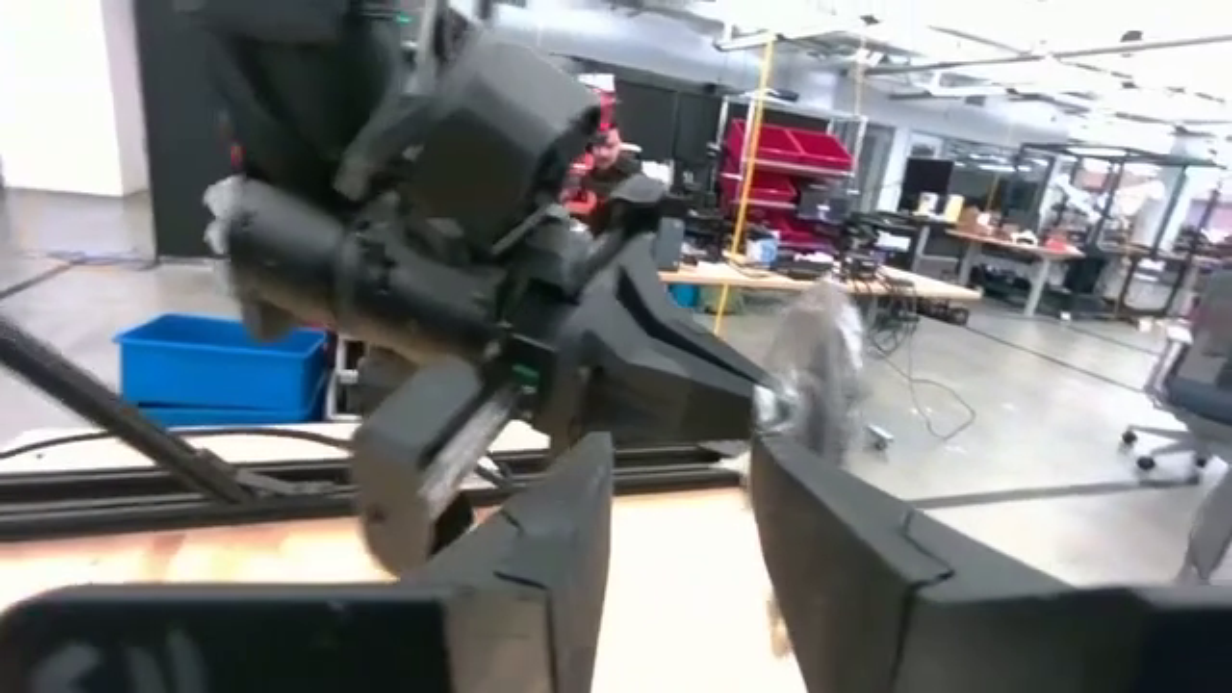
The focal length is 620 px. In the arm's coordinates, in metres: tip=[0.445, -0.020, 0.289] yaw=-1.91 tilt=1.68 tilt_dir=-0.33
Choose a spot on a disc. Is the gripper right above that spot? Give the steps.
Disc: at (828, 376)
Going straight down, the gripper lands: below the picture
Error right in the picture ≈ 0.044 m
Error up in the picture ≈ 0.054 m
Picture right, in the arm's axes = (cos(yaw), sin(yaw)) = (cos(-1.91), sin(-1.91)) = (-0.333, -0.943)
Picture up, in the arm's axes = (-sin(yaw), cos(yaw)) = (0.943, -0.333)
Move = error right × picture right + error up × picture up = 0.044 × (-0.333, -0.943) + 0.054 × (0.943, -0.333) = (0.036, -0.059) m
New position = tip + move = (0.445, -0.020) + (0.036, -0.059) = (0.481, -0.079) m
Distance to move = √(0.036² + (-0.059)²) = 0.069 m
Lined up (within 0.02 m)? 0.069 ≥ 0.02, so no
